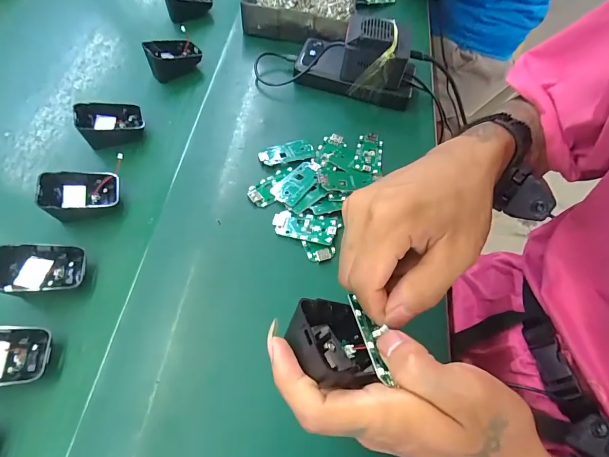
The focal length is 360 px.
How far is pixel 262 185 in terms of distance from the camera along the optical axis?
402 mm

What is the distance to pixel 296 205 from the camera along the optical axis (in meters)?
0.386

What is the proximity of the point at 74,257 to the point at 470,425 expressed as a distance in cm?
34.6

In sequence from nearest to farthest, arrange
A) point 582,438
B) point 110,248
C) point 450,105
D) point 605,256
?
point 582,438
point 605,256
point 110,248
point 450,105

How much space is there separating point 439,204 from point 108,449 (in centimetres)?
29.4

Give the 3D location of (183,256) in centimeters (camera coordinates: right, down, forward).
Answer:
(-11.7, 2.7, 35.1)

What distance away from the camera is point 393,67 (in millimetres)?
428

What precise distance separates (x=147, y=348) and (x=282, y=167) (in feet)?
0.748

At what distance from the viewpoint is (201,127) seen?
428mm

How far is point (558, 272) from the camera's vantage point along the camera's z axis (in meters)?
0.377

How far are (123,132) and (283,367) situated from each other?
0.348 meters

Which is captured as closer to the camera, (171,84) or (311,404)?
(311,404)

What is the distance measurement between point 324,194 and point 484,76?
0.576 metres

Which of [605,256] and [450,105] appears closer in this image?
[605,256]

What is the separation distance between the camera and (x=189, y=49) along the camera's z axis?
49.6 cm

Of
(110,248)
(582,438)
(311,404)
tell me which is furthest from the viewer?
(110,248)

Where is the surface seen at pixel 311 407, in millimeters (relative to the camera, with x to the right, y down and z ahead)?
(3, 83, 168)

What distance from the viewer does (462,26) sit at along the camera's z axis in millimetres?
667

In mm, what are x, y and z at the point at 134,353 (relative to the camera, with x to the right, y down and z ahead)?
(-144, 106, 310)

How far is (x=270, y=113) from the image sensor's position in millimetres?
460

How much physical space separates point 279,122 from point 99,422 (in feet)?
1.159

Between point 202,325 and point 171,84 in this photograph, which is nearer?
point 202,325

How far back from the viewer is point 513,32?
68.7cm
